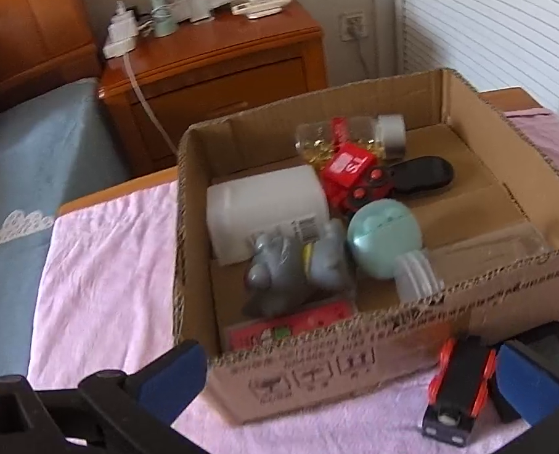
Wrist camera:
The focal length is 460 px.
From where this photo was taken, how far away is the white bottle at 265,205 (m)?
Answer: 0.316 m
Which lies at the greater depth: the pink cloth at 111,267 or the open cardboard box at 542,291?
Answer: the pink cloth
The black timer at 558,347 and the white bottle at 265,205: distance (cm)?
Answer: 21.8 cm
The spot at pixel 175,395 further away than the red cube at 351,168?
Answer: nope
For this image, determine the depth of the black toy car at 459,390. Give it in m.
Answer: 0.209 m
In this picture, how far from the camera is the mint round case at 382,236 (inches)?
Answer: 11.0 in
